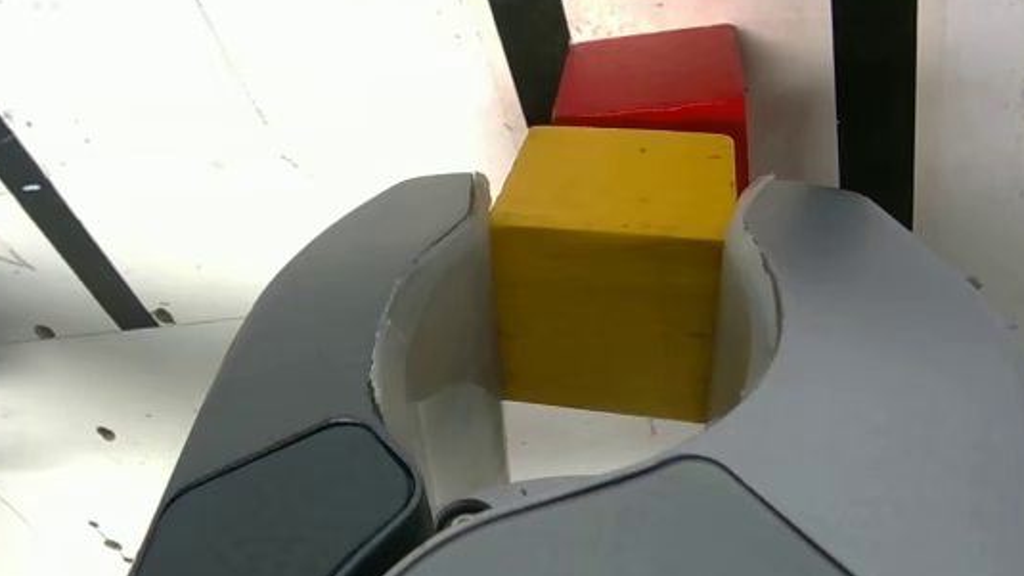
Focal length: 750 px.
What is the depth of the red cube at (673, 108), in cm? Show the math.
Real span ≈ 3.9 cm
Edges: (556, 108), (745, 108)
Span in the image = 745 − 556 = 189 px
Depth = focal length × real span / span in the image = 750 × 3.9 / 189 = 15.5 cm
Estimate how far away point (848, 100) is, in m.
0.19
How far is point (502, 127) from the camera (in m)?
0.21
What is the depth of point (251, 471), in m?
0.07
